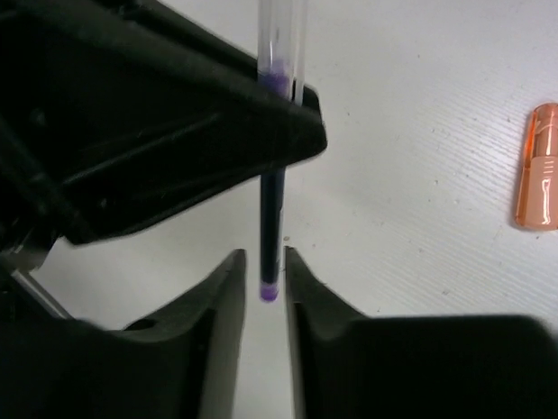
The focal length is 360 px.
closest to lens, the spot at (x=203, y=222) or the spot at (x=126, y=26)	the spot at (x=126, y=26)
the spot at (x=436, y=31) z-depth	268 millimeters
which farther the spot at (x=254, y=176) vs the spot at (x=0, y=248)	the spot at (x=254, y=176)
